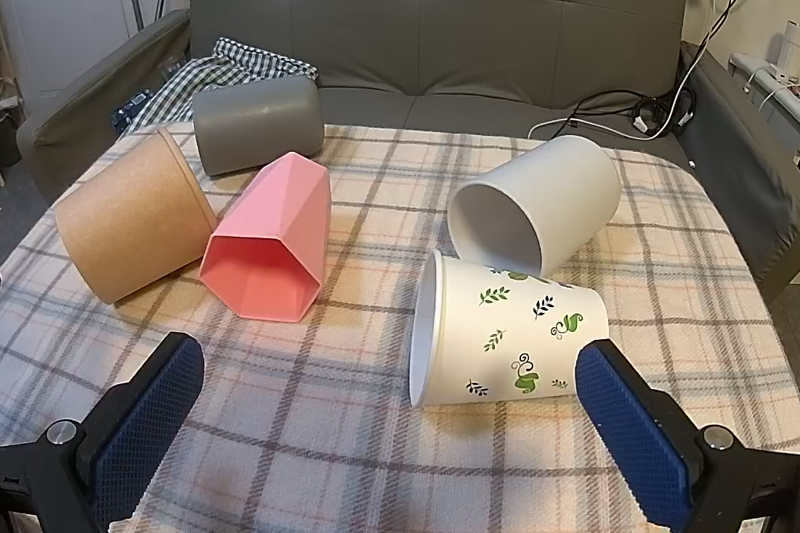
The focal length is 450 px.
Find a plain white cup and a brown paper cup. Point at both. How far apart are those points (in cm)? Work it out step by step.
Plain white cup: at (563, 210), depth ≈ 22.9 cm
Brown paper cup: at (139, 221), depth ≈ 22.1 cm
Difference in the image plane ≈ 23.3 cm
Depth difference = 22.9 − 22.1 = 0.8 cm
Straight-line distance = √(difference in the image plane² + depth difference²) = √(23.3² + 0.8²) = 23.3 cm
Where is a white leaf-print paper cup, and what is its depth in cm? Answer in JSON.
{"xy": [494, 335], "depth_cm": 16.7}
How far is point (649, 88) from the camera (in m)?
0.84
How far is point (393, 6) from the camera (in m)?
0.88
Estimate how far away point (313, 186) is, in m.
0.26
